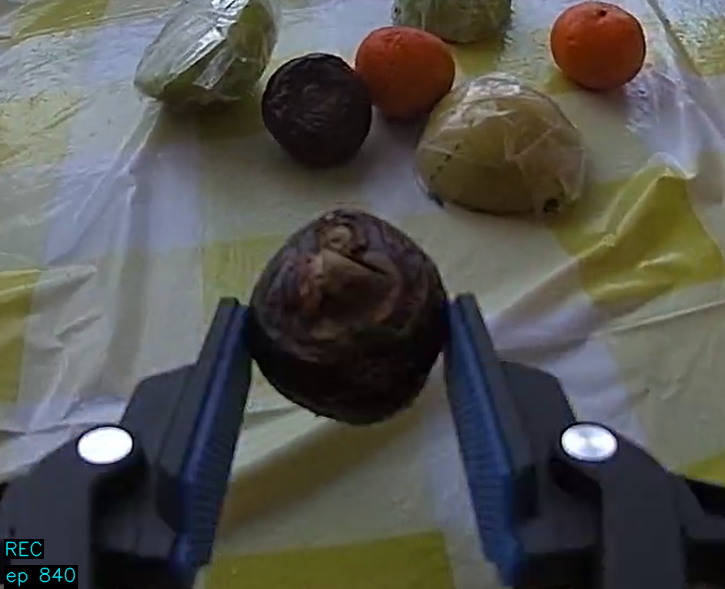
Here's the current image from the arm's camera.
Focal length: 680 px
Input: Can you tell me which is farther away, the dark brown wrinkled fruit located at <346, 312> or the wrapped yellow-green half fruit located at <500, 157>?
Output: The wrapped yellow-green half fruit
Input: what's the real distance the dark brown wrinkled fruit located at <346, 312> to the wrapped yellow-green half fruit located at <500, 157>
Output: 0.117 m
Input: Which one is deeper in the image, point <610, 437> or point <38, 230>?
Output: Point <38, 230>
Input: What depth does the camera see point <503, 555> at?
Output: 0.078 m
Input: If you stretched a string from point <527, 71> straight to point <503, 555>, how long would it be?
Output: 0.244 m
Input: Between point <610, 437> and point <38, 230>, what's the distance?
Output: 0.204 m
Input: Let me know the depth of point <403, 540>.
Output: 0.155 m
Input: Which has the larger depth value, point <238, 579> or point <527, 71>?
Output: Point <527, 71>
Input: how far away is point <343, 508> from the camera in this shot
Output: 0.160 m
